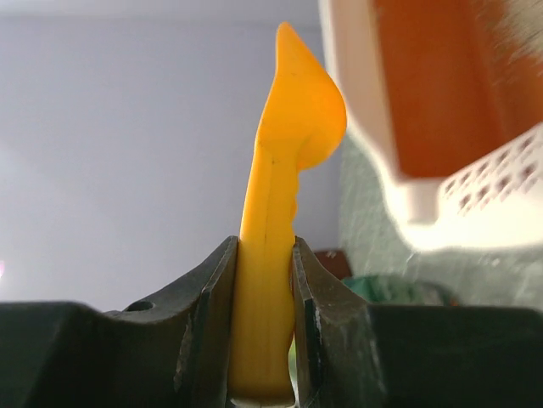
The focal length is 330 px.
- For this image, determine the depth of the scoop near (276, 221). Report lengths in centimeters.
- Maybe 13.4 centimeters.
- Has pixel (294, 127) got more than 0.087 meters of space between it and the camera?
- yes
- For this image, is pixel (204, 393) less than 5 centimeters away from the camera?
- no
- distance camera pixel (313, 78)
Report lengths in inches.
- 6.8 inches from the camera.
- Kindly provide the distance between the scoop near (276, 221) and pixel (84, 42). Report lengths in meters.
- 0.850 meters or so.
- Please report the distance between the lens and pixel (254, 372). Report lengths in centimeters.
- That's 10.4 centimeters.
